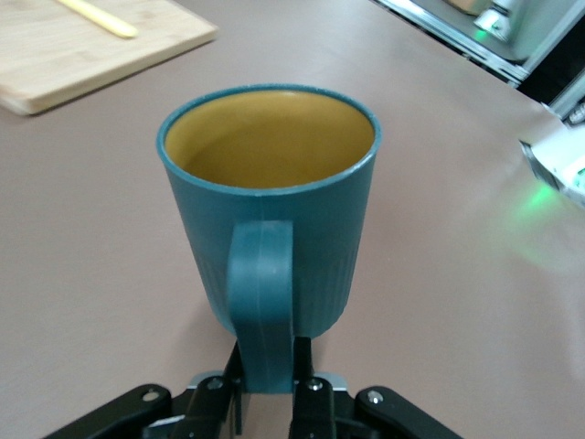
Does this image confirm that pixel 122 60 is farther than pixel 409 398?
Yes

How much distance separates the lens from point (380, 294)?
32.3 cm

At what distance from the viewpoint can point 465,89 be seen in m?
1.012

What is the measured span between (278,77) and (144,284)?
16.27 inches

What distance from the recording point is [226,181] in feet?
0.553

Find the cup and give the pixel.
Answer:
[273, 184]

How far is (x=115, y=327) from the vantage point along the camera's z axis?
0.213 metres

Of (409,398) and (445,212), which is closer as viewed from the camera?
(409,398)

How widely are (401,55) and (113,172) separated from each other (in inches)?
35.88

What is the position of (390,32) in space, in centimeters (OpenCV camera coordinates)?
(30.1, -60.2, 110.9)

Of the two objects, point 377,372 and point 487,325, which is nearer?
point 377,372

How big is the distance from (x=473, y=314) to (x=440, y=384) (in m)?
0.107

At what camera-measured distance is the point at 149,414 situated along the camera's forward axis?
4.07 inches

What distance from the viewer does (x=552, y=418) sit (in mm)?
307

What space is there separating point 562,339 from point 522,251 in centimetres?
13.4

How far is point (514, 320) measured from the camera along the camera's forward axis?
0.378 m

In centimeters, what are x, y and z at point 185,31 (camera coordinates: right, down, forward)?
(-15.2, -26.4, 48.4)

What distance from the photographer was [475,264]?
1.375 feet
